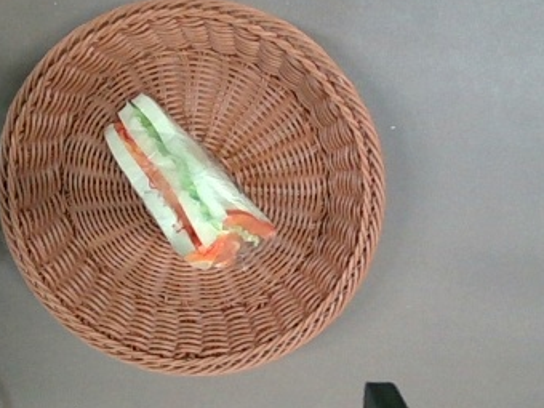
Input: What depth does the camera see the reddish-brown wicker basket @ <341, 160> at?
Output: 479 mm.
Input: What depth does the camera see the sandwich @ <183, 181> at?
Output: 412 mm.
Input: What depth does the camera see the point at <124, 312> at?
Output: 515 mm.
Input: What depth does the camera see the point at <32, 80> at?
Output: 438 mm.
Input: What depth does the camera see the point at <4, 151> at?
Output: 453 mm.
